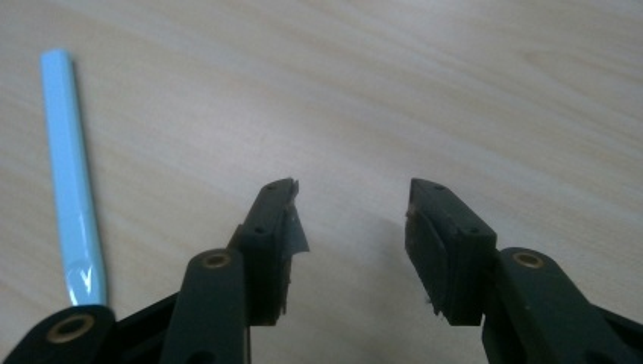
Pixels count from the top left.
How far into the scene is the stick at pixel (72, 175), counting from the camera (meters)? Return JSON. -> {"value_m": 0.137}
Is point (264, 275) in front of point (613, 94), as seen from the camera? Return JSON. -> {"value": true}
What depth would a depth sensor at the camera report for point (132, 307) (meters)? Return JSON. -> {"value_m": 0.123}
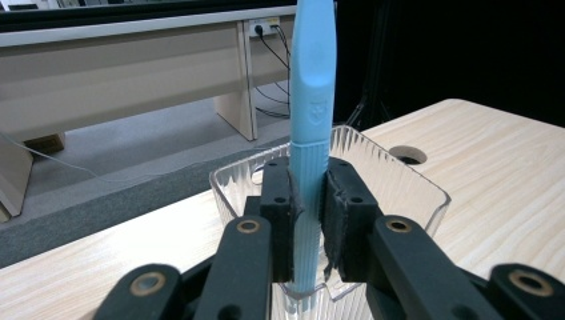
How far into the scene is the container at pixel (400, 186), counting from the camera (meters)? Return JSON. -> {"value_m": 0.182}
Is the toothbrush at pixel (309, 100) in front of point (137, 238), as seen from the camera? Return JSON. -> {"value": true}
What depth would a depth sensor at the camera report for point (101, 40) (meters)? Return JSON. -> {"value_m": 1.112}
